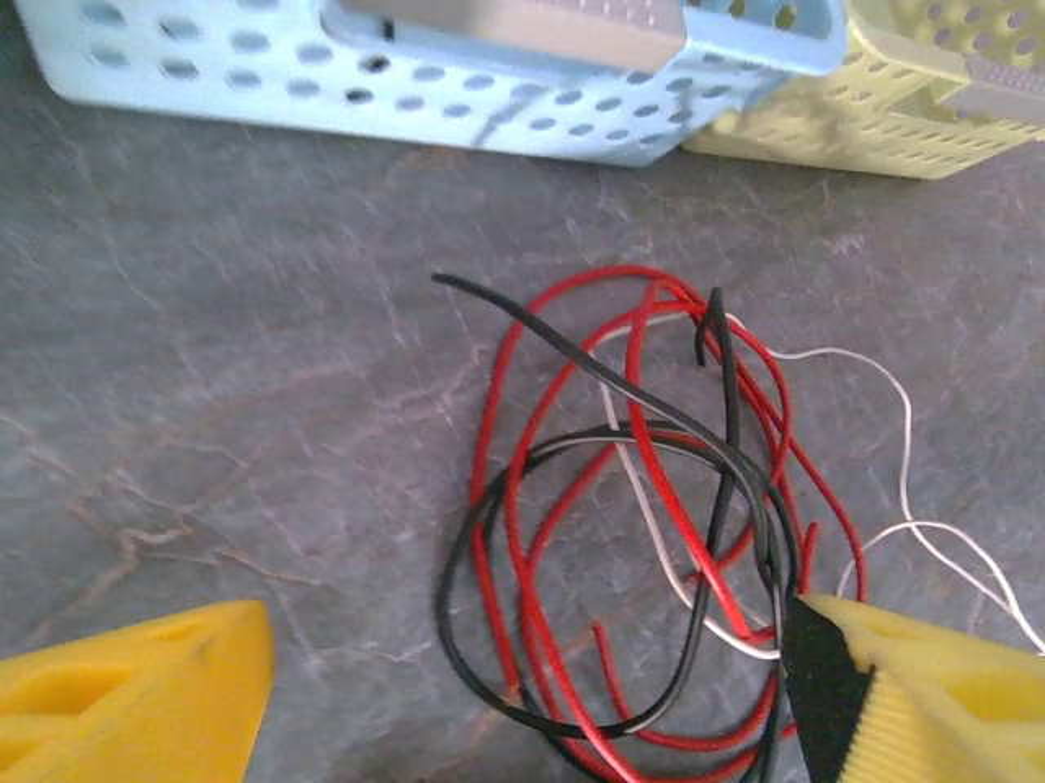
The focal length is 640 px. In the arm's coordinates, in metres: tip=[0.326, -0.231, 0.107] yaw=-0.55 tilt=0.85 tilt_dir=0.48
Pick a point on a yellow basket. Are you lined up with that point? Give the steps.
Yellow basket: pixel (938, 88)
Spot straight below the gripper: (353, 599)
Gap right in the picture: about 0.170 m
Gap up in the picture: about 0.165 m
Picture right, in the arm's axes = (cos(yaw), sin(yaw)) = (cos(-0.55), sin(-0.55)) = (0.853, -0.523)
Picture up, in the arm's axes = (-sin(yaw), cos(yaw)) = (0.523, 0.853)
Move = gap right * picture right + gap up * picture up = 0.170 * (0.853, -0.523) + 0.165 * (0.523, 0.853) = (0.231, 0.052) m
New position = tip + move = (0.326, -0.231) + (0.231, 0.052) = (0.557, -0.179) m
Length of the move = sqrt(0.231^2 + 0.052^2) = 0.237 m
Lined up (within 0.02 m)? 0.237 >= 0.02, so no
